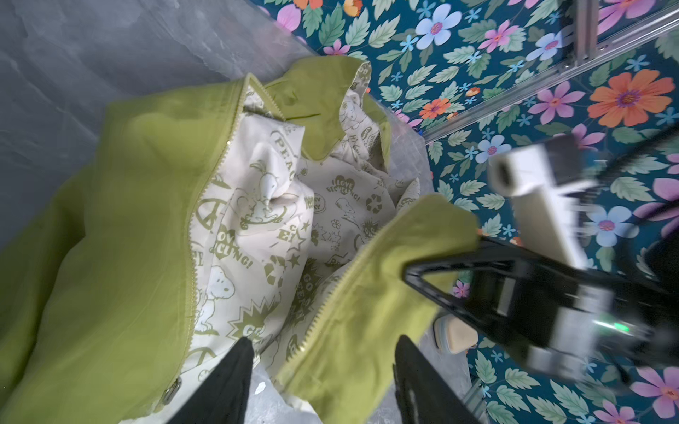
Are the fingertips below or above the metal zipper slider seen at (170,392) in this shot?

above

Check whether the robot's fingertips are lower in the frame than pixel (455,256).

yes

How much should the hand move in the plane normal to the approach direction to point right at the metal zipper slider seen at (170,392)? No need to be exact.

left: 13 centimeters / down: 13 centimeters

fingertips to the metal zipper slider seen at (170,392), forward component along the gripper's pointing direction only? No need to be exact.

around 5 centimeters

